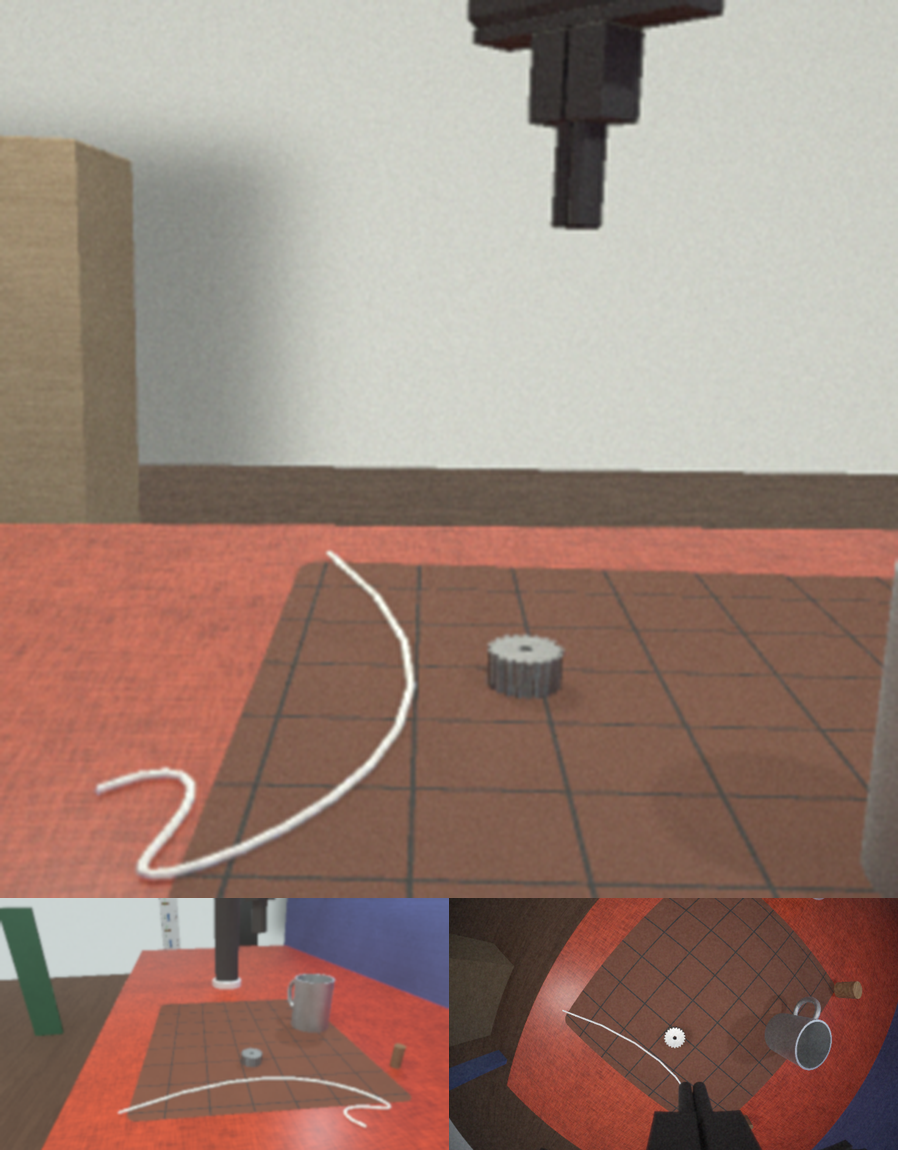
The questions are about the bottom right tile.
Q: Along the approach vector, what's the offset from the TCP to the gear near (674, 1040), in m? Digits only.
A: 0.190
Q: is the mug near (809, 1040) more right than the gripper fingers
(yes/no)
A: yes
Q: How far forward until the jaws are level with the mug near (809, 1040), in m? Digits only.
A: 0.161
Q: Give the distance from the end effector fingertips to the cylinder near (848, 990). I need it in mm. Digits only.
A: 387
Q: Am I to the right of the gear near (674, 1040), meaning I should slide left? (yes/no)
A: yes
